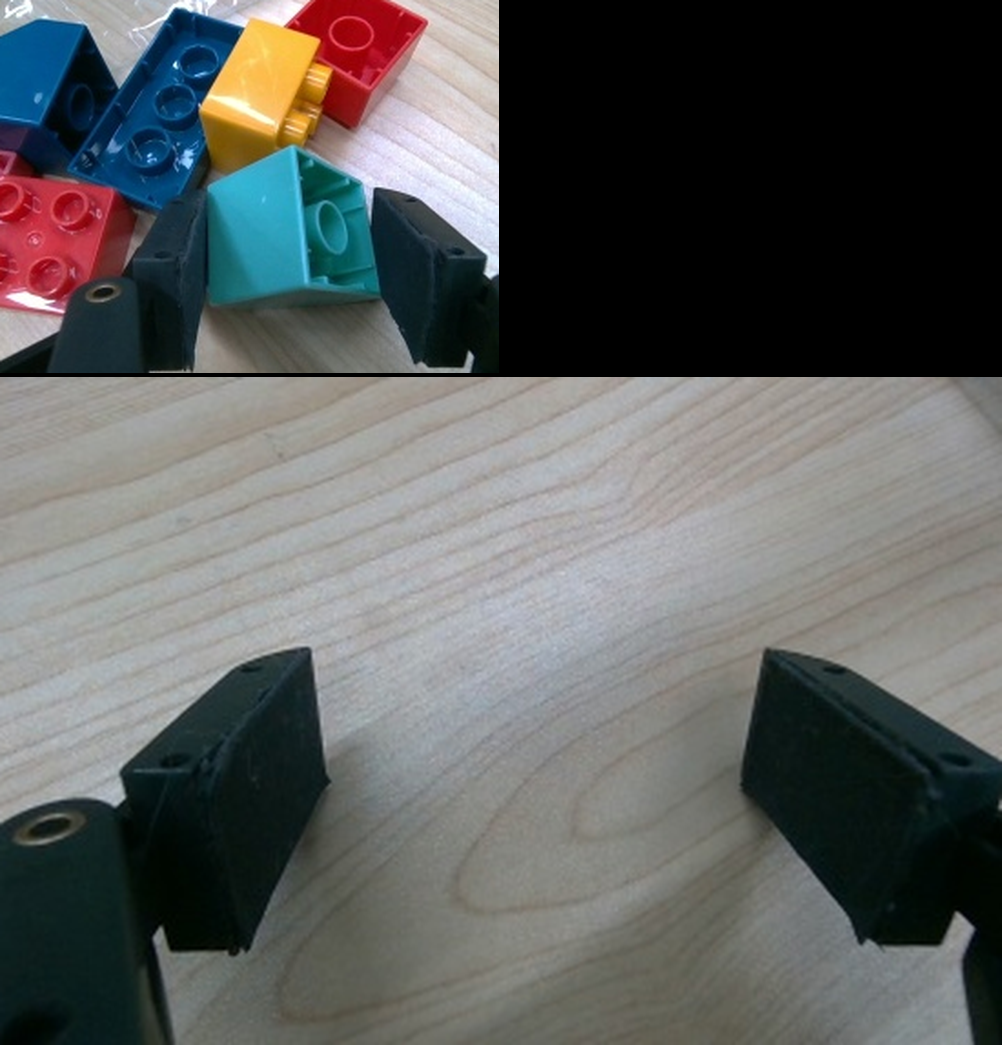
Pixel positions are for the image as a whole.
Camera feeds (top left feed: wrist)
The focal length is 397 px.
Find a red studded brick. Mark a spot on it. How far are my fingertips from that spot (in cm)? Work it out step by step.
Where the fingertips would meet: at (287, 214), depth ≈ 11.2 cm
Red studded brick: at (40, 241), depth ≈ 9.3 cm
Ahead = object depth - fingertip depth = 9.3 - 11.2 = -1.9 cm
Right of the fingertips ≈ -6.0 cm
Down from the fingertips ≈ 0.5 cm
Straight-line distance = √(ahead² + right² + down²) = √((-1.9)² + (-6.0)² + 0.5²) = 6.3 cm
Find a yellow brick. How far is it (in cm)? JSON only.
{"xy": [259, 92], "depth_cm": 9.3}
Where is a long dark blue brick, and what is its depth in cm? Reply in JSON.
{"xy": [164, 109], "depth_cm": 11.7}
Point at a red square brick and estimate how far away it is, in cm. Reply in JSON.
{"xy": [357, 40], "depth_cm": 11.6}
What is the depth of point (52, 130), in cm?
9.8
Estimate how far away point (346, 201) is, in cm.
9.2
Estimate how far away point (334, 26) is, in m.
0.112
